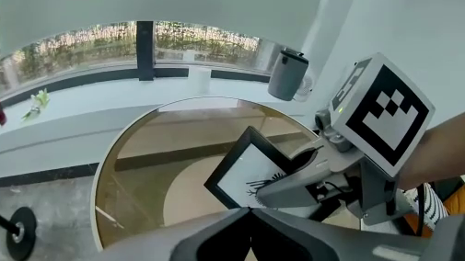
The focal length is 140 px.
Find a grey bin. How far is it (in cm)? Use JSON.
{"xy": [287, 73], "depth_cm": 75.0}
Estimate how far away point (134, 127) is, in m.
0.286
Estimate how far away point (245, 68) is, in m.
0.964
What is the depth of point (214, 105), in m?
0.471
